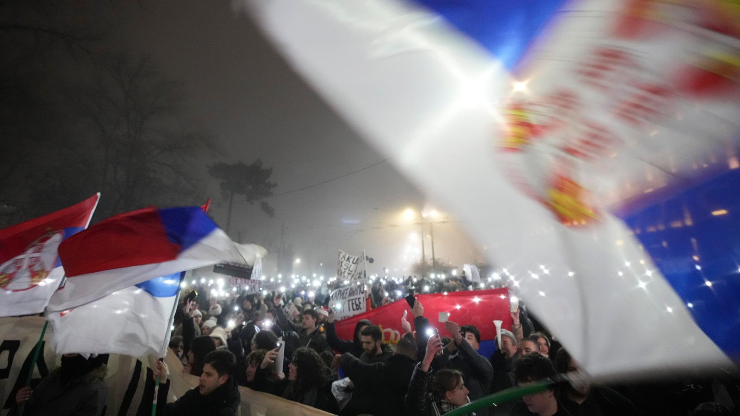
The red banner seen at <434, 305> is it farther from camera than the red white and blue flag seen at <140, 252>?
Yes
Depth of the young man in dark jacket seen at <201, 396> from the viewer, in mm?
2817 mm
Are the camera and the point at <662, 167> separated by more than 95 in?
No
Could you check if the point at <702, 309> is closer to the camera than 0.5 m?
No
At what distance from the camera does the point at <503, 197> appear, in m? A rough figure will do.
1.27 m
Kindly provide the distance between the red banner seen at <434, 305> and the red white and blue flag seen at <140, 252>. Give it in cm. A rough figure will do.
328 cm
